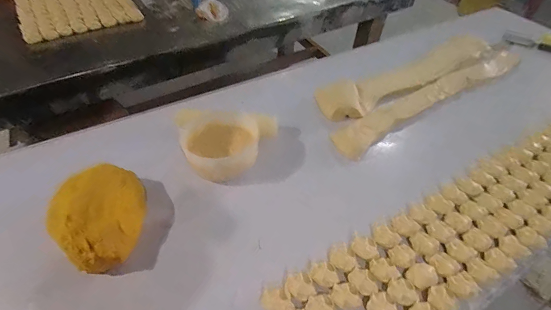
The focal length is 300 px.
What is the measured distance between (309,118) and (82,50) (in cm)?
86.9

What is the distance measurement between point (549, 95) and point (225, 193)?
104.1 centimetres

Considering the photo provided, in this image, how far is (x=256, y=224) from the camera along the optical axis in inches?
24.91

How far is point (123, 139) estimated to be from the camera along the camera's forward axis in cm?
77.1

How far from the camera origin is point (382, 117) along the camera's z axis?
84.2 centimetres

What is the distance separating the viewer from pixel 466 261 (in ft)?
1.936

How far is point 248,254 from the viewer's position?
593 millimetres

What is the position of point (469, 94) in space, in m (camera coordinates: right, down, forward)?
(0.599, -0.186, 0.933)

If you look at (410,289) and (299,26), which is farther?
(299,26)

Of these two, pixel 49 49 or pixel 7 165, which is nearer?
pixel 7 165

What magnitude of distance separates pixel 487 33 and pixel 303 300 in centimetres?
136.5

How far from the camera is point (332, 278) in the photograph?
553mm

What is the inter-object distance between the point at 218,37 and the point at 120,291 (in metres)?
0.994

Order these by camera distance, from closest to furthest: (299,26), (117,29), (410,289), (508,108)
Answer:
(410,289) < (508,108) < (117,29) < (299,26)

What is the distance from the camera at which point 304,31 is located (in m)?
1.417

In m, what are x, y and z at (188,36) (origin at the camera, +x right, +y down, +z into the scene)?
(-0.331, -0.448, 1.144)

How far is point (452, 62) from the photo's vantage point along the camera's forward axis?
102.1 centimetres

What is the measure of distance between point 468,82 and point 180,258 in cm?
99.0

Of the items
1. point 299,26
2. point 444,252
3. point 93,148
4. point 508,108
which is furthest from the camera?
point 299,26

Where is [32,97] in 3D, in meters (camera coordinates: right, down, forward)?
(-0.743, -0.176, 0.924)

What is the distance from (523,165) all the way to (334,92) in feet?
1.679

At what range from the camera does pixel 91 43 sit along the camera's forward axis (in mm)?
1093

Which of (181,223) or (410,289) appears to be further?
(181,223)
